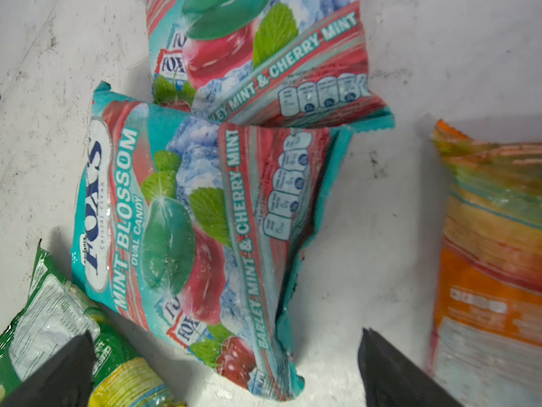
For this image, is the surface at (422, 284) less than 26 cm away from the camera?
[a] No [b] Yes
[b]
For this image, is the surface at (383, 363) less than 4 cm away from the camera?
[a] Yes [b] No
[b]
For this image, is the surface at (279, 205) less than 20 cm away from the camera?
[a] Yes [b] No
[a]
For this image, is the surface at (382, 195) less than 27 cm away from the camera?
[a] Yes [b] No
[a]
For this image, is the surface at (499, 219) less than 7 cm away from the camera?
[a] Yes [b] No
[b]
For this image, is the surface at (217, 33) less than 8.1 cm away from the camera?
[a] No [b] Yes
[a]
